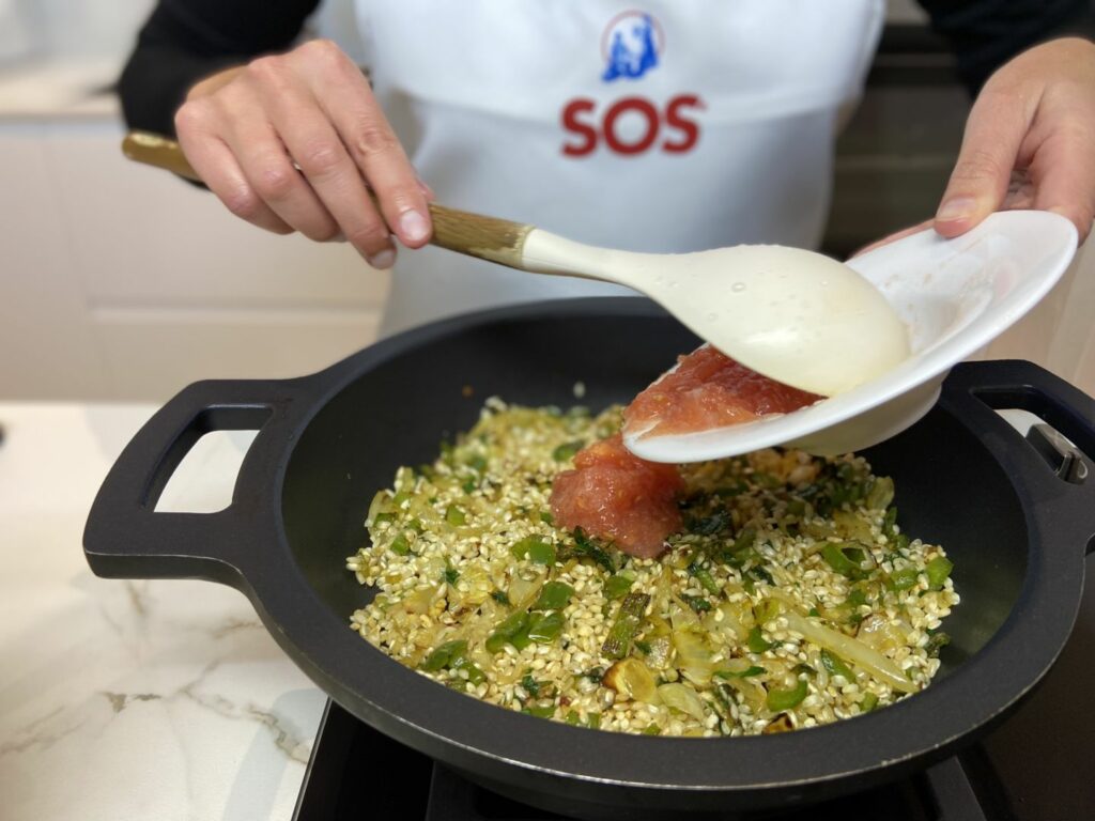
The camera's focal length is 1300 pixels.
Input: width of the chopped onion at (852,651)? Tell me briefly.
Output: I'd estimate 0.008 metres.
Input: Need to know how long the white spoon at (697,291) is before moving on. Tell me briefly.
Output: Best guess, 0.287 metres.
Input: Give the true size of the chopped onion at (852,651) along its longest axis. Tell me briefly.
Output: I'd put the chopped onion at (852,651) at 0.054 metres.
Input: If I'm looking through this camera, how far away is the green pepper piece at (626,625)? Tell me briefly.
Output: That's 0.473 metres.
